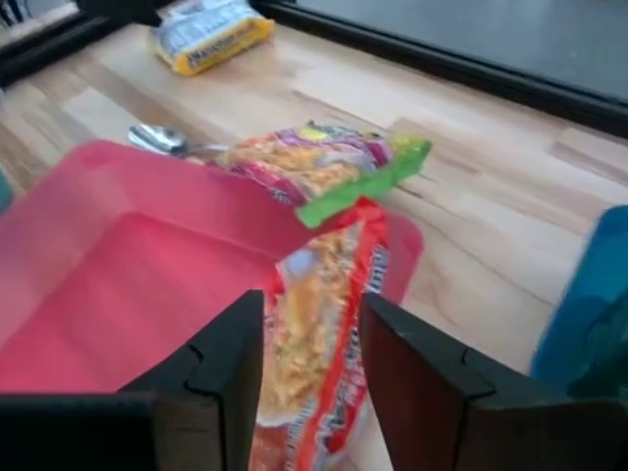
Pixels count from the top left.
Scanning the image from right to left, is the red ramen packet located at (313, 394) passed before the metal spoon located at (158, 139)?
Yes
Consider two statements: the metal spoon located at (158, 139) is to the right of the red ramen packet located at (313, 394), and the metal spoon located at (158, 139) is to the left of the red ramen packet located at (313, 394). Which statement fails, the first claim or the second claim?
The first claim
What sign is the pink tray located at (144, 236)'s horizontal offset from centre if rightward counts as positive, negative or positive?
Negative
